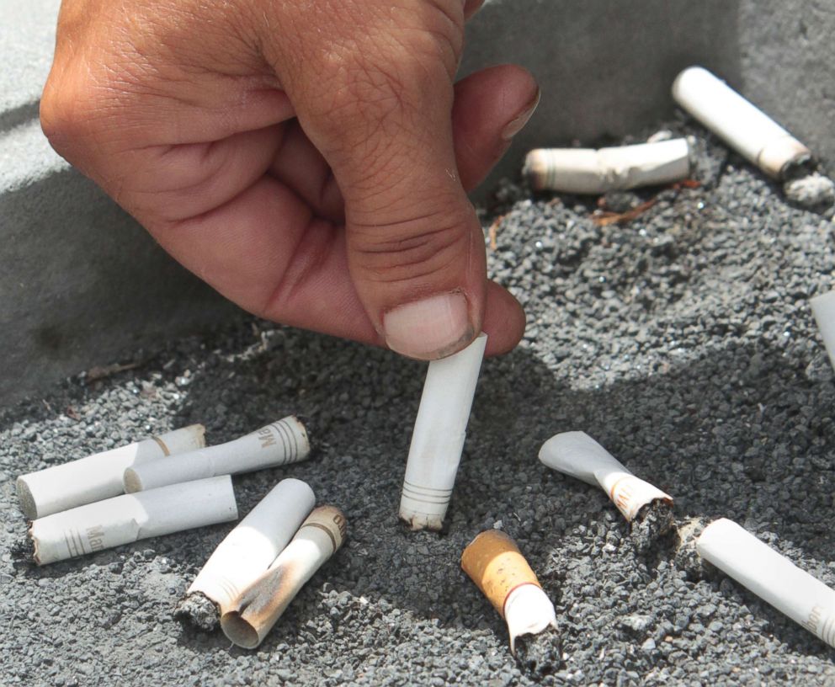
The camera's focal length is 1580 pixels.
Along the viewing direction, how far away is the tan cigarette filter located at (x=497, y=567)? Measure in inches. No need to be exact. Looks like 9 in.
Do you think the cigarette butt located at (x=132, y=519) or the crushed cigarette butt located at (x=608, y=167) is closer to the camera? That would be the cigarette butt.
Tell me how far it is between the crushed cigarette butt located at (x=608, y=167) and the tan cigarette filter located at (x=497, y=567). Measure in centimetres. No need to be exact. The distance is about 10 cm.
